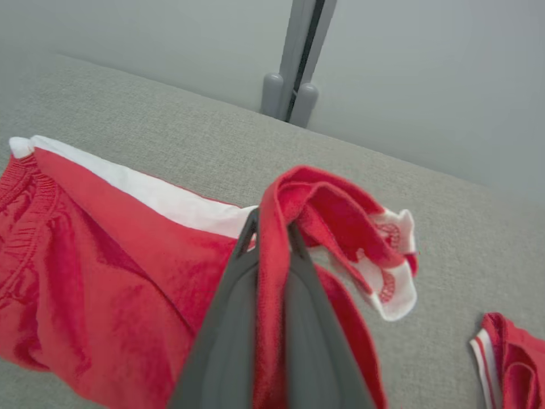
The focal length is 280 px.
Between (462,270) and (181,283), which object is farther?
(462,270)

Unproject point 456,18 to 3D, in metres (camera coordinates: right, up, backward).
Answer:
(0.262, 0.265, -0.380)

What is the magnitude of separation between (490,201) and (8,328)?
42.2cm

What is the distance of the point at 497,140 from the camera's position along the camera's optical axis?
19.93 inches

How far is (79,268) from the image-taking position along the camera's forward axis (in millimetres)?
161

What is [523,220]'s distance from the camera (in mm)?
294

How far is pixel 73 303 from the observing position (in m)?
0.15

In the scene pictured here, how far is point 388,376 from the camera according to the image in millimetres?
181

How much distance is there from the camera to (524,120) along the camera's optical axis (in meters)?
0.46

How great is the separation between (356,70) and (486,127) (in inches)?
10.29

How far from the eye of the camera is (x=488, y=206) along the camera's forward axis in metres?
0.30

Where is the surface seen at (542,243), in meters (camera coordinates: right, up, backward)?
(0.279, -0.041, -0.277)

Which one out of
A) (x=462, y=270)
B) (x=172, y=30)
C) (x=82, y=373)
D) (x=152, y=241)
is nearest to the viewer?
(x=82, y=373)

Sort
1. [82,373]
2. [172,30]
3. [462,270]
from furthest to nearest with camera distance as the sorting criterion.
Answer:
1. [172,30]
2. [462,270]
3. [82,373]

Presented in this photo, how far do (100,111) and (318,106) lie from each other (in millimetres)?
418

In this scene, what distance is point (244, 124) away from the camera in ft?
0.97

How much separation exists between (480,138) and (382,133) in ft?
0.58

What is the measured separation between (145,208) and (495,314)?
272 mm

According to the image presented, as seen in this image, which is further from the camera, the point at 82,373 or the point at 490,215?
the point at 490,215

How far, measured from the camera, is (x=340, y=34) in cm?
44.7

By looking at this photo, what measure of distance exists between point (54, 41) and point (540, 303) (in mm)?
957

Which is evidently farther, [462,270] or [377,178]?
[377,178]

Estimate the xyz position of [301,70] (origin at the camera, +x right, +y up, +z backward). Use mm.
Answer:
(56, 261, -537)
